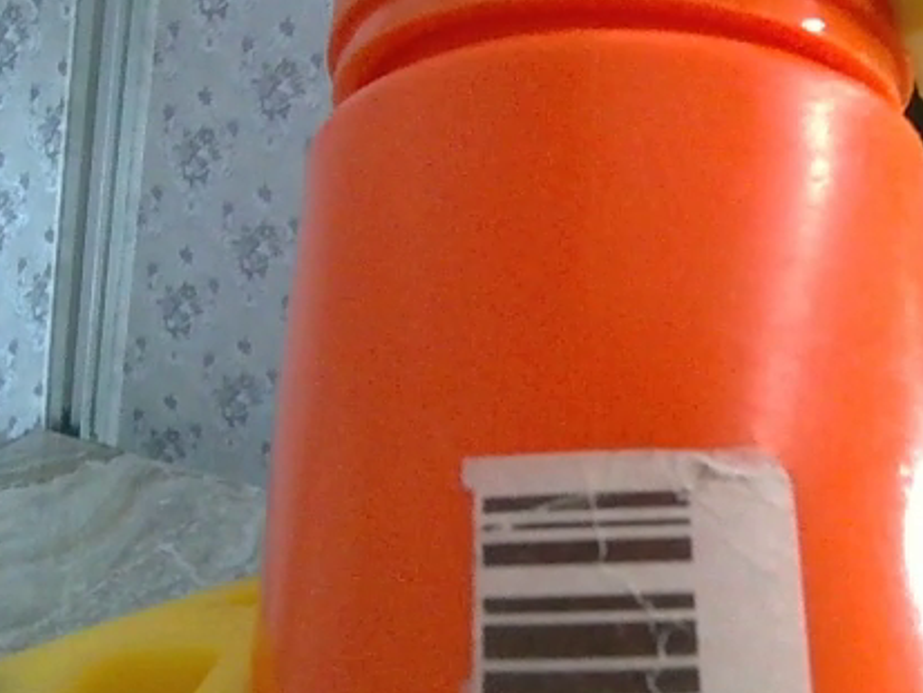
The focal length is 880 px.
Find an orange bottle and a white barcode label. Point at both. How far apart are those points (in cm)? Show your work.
Orange bottle: pixel (615, 546), depth ≈ 5.2 cm
White barcode label: pixel (640, 622), depth ≈ 5.1 cm
Difference in the image plane ≈ 0.4 cm
Depth difference = 5.2 - 5.1 = 0.1 cm
Total distance = sqrt(difference in the image plane^2 + depth difference^2) = sqrt(0.4^2 + 0.1^2) = 0.4 cm
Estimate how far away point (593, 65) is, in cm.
6.0
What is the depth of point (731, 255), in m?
0.058
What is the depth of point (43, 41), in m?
0.625
